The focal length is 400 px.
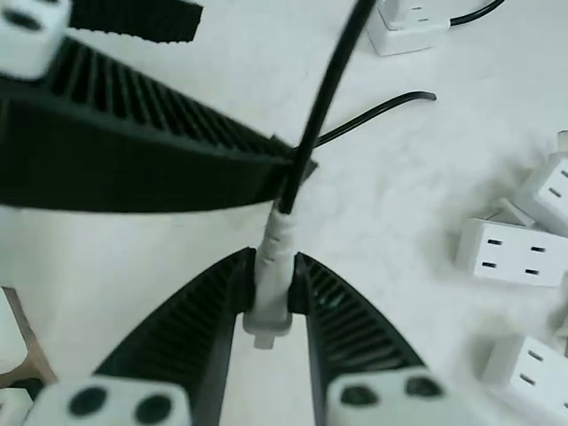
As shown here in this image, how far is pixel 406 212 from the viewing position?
0.772 feet

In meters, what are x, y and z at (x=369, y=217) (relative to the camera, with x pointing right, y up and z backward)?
(0.044, -0.003, -0.233)

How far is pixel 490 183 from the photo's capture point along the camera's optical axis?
0.805ft

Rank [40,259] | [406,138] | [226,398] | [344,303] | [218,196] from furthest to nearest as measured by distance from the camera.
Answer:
[406,138], [40,259], [226,398], [344,303], [218,196]

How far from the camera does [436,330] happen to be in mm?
207

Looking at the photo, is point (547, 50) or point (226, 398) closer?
point (226, 398)

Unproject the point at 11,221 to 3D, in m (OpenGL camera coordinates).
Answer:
(-0.159, -0.005, -0.226)

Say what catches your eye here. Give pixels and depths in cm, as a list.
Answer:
- white two-prong plug (266, 297): 12.6 cm

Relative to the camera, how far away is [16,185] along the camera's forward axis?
0.06 meters

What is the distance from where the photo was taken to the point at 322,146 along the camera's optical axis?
0.25 meters

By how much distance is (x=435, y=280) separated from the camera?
218 mm

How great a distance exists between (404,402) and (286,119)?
0.703 feet

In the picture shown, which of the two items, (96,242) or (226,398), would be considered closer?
(226,398)

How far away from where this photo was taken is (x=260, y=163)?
8.6cm

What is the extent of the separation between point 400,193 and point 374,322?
0.15m

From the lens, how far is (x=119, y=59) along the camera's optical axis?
28.2cm

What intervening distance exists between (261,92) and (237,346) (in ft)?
0.54

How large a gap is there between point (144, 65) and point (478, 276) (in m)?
0.25
